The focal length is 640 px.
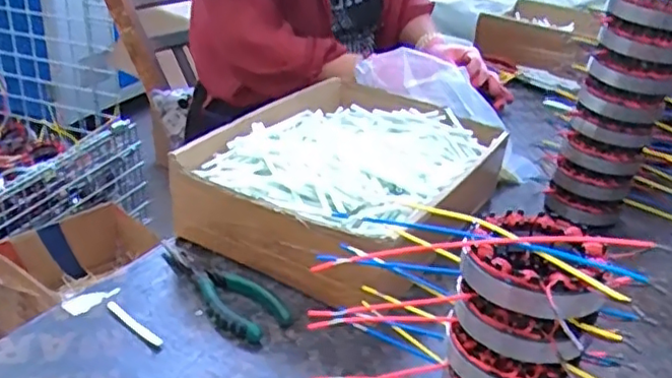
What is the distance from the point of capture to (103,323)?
0.53m

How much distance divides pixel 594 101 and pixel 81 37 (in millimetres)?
1044

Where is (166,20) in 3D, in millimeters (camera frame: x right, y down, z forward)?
(-338, -336, 1291)

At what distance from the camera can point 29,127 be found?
144.2 cm

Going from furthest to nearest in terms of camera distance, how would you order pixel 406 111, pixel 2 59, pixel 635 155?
pixel 2 59 > pixel 406 111 > pixel 635 155

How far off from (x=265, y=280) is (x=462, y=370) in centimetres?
24.0

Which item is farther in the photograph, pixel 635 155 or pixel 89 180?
pixel 89 180

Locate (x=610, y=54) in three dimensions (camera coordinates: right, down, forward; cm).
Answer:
(28.5, -14.0, 67.0)

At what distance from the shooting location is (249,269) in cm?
60.3

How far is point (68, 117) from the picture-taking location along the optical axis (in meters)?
1.45

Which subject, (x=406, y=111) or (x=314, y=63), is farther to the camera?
(x=314, y=63)

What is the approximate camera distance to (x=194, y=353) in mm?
511

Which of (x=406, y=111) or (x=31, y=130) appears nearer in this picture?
(x=406, y=111)

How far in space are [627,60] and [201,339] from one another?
0.50 metres

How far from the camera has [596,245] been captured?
0.40 metres

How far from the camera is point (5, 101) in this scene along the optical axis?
1426 millimetres

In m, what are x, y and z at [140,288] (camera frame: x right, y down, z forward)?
(-0.175, 0.089, 0.579)

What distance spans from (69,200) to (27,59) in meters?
0.36

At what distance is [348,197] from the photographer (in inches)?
22.67

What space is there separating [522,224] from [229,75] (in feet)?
2.37

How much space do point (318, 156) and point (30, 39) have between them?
105.6 cm

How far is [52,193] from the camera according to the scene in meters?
1.23

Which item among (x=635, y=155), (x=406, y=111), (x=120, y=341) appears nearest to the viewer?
(x=120, y=341)
